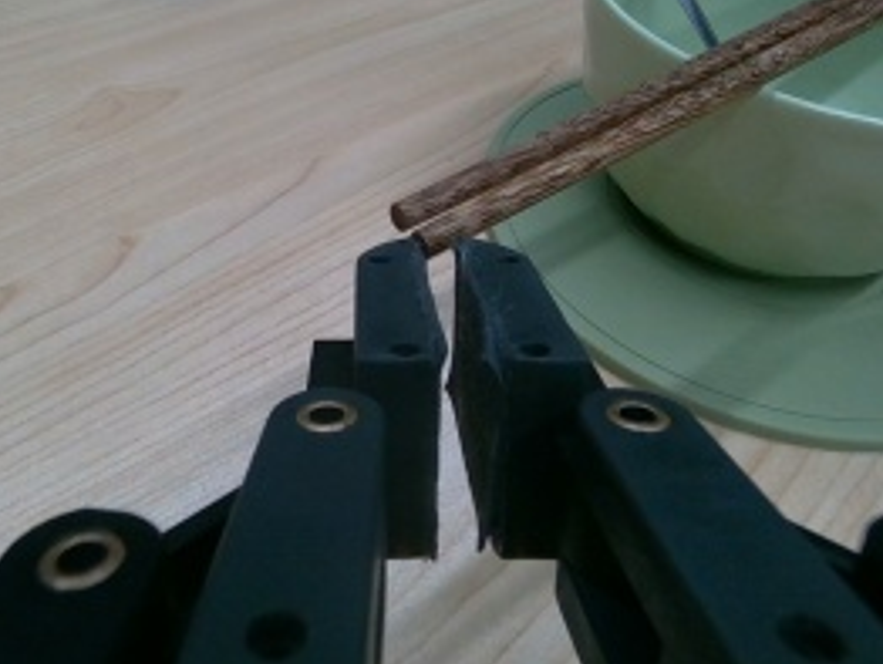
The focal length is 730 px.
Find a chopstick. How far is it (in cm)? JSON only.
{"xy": [497, 187], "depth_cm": 10.3}
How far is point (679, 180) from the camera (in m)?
0.174
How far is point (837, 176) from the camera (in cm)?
14.9
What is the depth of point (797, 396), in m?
0.173
